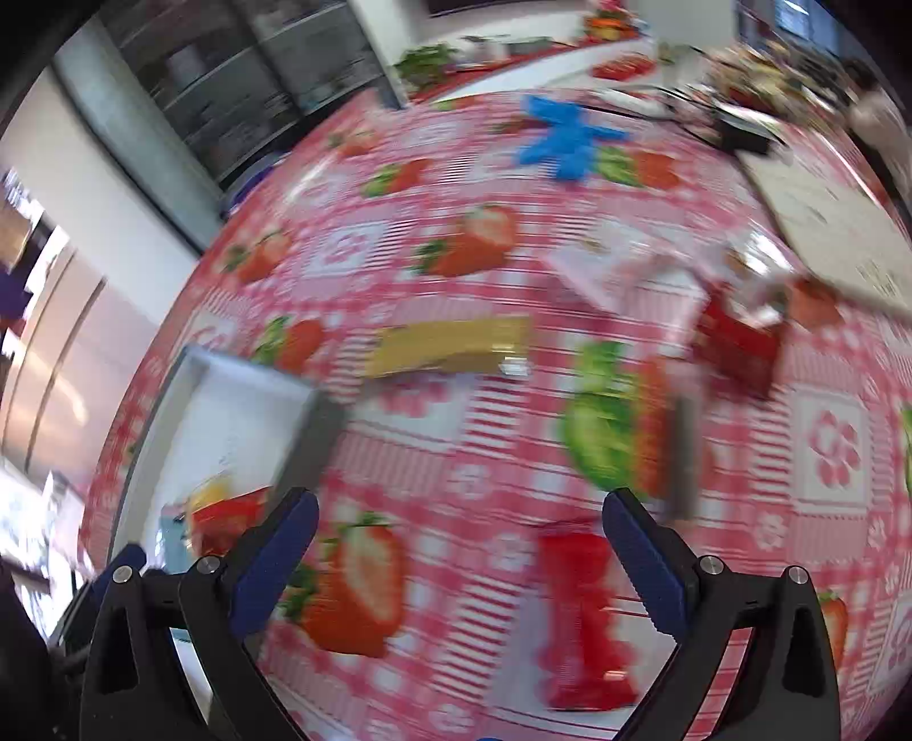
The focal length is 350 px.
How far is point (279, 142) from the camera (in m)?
1.064
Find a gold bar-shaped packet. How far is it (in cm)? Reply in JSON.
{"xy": [495, 343], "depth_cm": 18.3}
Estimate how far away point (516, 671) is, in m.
0.119
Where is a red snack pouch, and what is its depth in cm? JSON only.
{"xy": [587, 664], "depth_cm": 11.1}
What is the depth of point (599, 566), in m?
0.127
